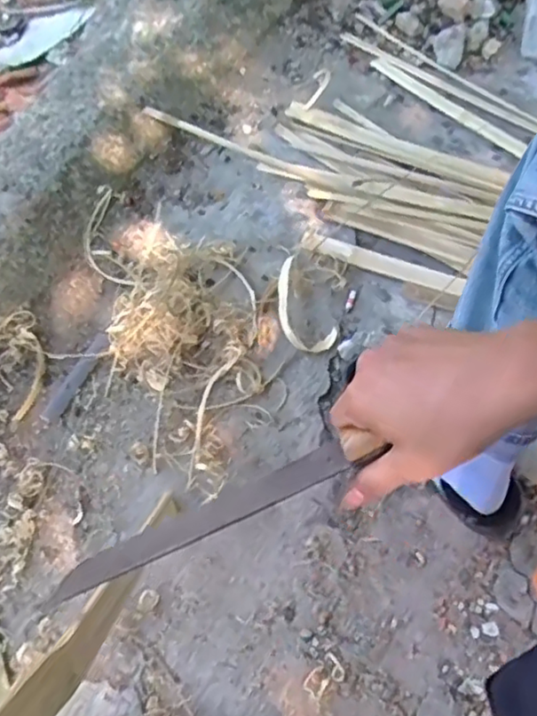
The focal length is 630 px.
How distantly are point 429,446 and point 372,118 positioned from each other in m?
0.92

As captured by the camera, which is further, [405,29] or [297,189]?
[405,29]

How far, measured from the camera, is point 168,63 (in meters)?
1.14

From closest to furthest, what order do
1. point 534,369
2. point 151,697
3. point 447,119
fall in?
point 534,369
point 151,697
point 447,119

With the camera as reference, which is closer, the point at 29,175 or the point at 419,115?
the point at 29,175

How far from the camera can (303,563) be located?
78.1 cm

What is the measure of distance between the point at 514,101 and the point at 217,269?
63.8 centimetres

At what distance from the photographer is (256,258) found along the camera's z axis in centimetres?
99.1

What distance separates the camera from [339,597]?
759 mm

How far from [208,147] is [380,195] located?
33.7 cm

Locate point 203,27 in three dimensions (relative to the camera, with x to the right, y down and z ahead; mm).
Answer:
(-125, -634, 1166)

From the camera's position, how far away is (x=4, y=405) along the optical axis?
91.6 centimetres

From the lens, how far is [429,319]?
913 mm

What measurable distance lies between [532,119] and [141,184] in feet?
2.29

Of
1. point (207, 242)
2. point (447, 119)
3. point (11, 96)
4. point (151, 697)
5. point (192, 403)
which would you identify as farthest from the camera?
point (11, 96)

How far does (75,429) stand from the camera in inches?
35.10

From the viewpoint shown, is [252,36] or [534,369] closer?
[534,369]

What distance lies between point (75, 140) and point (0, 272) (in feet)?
0.85

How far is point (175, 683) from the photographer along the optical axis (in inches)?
28.86

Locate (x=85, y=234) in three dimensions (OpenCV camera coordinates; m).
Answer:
(-0.298, -0.202, 1.027)

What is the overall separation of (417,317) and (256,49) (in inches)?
27.54

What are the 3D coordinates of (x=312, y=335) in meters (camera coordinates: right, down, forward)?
(0.065, -0.034, 0.910)

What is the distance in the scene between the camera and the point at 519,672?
39.5 centimetres
